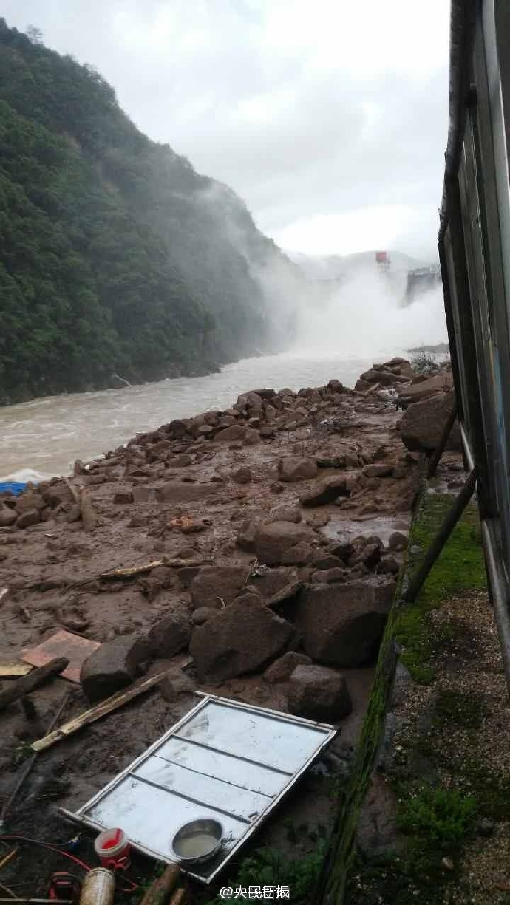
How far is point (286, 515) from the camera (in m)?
5.871
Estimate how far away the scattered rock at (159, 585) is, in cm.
513.3
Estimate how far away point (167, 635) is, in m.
4.035
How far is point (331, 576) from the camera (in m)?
4.215
